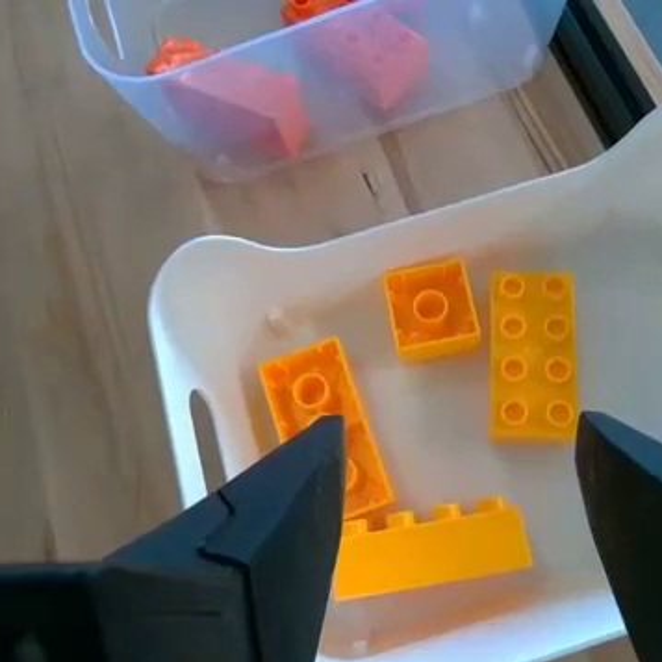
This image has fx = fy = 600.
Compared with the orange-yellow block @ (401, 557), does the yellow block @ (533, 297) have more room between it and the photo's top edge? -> no
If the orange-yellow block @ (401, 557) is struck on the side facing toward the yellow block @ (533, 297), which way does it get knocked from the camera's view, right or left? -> left
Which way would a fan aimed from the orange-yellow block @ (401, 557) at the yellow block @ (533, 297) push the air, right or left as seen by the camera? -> right
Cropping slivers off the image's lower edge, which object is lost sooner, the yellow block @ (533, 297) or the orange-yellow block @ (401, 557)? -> the orange-yellow block
